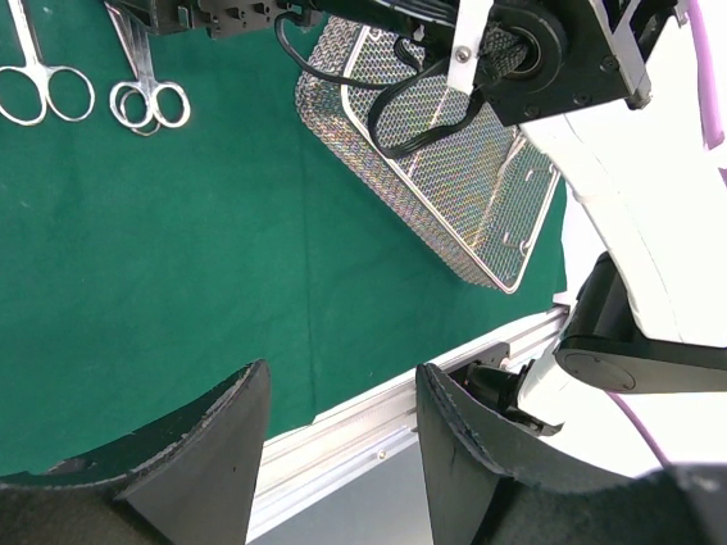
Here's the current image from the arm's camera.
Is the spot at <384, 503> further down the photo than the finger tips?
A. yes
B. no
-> A
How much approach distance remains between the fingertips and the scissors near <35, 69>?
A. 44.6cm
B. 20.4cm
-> B
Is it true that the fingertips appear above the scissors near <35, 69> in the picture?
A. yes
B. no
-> B
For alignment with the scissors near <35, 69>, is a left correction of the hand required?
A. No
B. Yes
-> B
